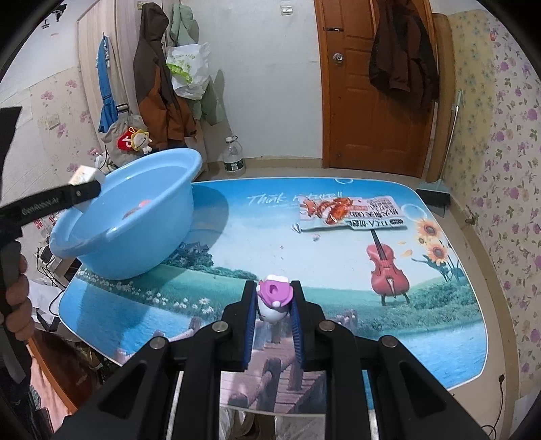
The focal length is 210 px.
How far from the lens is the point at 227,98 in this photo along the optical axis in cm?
134.5

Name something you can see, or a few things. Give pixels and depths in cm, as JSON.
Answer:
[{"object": "tabletop", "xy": [338, 270], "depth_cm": 21.3}, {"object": "small toy", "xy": [273, 296], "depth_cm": 9.7}]

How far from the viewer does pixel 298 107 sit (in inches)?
52.10

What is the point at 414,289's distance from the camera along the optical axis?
0.587 ft

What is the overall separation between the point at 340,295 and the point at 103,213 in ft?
1.309

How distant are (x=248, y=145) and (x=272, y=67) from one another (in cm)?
68.7

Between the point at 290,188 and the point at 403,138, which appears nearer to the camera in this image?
the point at 290,188

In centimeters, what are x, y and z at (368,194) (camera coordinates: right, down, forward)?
(16.7, -6.5, 32.3)

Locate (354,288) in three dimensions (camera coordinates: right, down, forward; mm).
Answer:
(85, 57, 193)

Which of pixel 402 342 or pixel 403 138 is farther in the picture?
pixel 403 138

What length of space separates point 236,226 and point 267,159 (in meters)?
1.494

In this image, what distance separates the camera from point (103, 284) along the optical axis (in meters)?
0.218

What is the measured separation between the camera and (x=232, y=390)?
0.127 meters

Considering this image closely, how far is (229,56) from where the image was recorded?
1.090m

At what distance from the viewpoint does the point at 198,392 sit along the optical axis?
0.042m

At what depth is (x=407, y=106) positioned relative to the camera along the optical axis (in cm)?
107.5

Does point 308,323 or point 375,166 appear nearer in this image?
point 308,323

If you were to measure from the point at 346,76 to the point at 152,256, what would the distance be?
5.096 ft
